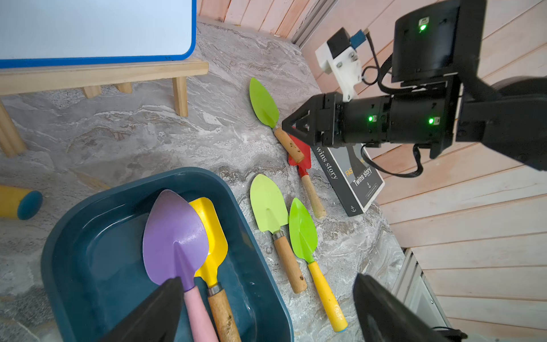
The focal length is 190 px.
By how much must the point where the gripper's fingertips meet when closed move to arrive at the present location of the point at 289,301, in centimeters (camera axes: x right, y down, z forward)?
(3.3, 14.0, 21.3)

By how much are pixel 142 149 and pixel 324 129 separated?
0.25 m

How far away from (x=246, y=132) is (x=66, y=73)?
24.7cm

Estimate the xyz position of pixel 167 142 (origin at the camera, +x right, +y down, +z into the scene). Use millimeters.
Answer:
(-149, -44, 282)

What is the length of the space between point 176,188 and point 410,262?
26.40 inches

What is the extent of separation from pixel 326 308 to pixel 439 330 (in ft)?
0.83

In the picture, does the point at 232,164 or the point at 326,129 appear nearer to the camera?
the point at 326,129

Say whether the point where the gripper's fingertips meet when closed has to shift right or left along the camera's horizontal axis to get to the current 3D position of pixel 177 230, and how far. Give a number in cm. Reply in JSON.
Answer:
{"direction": "left", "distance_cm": 10.8}

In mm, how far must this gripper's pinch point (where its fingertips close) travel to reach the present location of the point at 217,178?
159

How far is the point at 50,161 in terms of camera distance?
0.20 m

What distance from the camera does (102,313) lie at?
18.5 cm

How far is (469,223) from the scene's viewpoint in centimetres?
49.5

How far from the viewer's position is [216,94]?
364mm

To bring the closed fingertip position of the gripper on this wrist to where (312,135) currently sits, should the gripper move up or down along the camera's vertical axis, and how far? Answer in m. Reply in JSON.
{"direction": "up", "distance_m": 0.103}

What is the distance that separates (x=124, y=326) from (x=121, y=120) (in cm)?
27.0

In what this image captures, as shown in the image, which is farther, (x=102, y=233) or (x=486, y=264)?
(x=486, y=264)

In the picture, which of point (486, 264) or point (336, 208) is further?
point (486, 264)

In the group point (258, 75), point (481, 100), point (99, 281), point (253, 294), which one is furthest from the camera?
point (258, 75)

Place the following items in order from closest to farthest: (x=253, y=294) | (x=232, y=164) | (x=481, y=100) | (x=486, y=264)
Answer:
(x=481, y=100)
(x=253, y=294)
(x=232, y=164)
(x=486, y=264)

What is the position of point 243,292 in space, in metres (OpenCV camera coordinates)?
(-0.035, 0.154, 0.269)

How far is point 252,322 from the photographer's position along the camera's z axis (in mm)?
264

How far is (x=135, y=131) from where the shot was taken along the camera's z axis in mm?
261

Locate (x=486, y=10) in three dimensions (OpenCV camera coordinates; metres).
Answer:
(0.185, -0.130, 0.163)

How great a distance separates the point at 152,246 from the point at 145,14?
222 mm

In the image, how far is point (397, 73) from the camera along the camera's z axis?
209mm

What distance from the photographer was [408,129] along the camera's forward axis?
218 mm

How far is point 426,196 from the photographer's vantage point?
1.773ft
